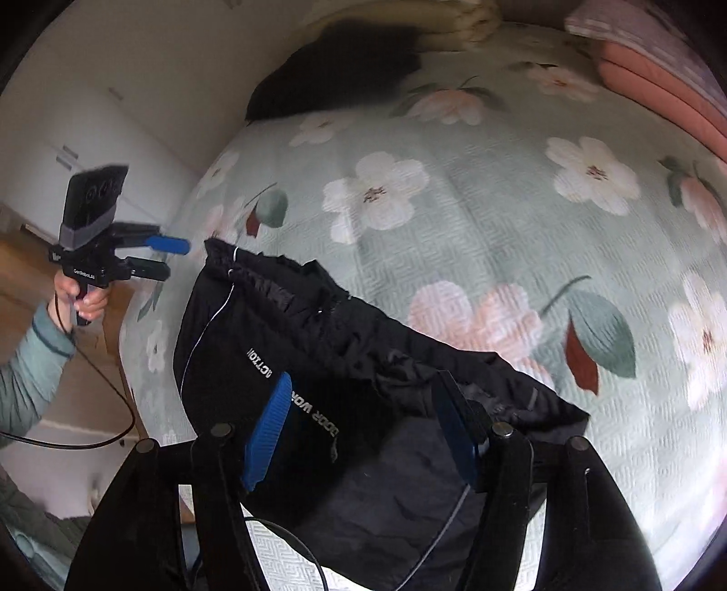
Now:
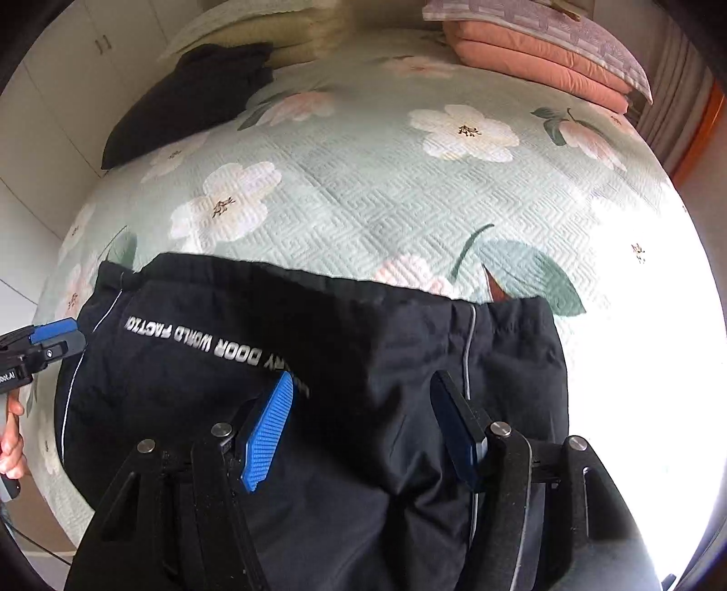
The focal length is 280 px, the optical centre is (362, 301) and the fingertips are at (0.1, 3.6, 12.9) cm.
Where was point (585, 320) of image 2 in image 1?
[632, 385]
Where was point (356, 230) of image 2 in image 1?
[482, 250]
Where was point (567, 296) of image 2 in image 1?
[625, 358]
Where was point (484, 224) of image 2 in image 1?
[582, 274]
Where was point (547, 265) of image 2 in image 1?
[621, 326]
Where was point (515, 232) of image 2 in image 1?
[606, 289]
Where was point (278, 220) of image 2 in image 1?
[421, 223]
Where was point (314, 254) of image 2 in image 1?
[445, 261]
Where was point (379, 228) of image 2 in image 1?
[500, 254]
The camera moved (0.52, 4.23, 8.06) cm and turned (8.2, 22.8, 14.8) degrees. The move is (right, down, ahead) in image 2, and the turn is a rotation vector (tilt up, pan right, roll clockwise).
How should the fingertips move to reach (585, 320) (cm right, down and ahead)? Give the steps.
In image 1: (632, 385)
Lens distortion: too large to triangulate
Depth by eye ≈ 22.5 cm
Right of the camera ≈ 23.6 cm
Down from the camera ≈ 2.0 cm
Offset = (right, down, depth) - fingertips = (23.6, 2.0, 22.5) - (0.1, 3.6, 12.9) = (23.5, -1.6, 9.6) cm
If I closed now, would that point be between the fingertips? no
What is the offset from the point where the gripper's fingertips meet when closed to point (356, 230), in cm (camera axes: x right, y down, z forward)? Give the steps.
In image 1: (482, 250)
Lens distortion: too large to triangulate
Depth by eye ≈ 29.5 cm
Right of the camera ≈ -0.6 cm
Down from the camera ≈ -7.7 cm
Offset = (right, down, depth) - fingertips = (-0.6, -7.7, 29.5) - (0.1, 3.6, 12.9) = (-0.7, -11.3, 16.6) cm
If I closed now, would that point be between the fingertips? no
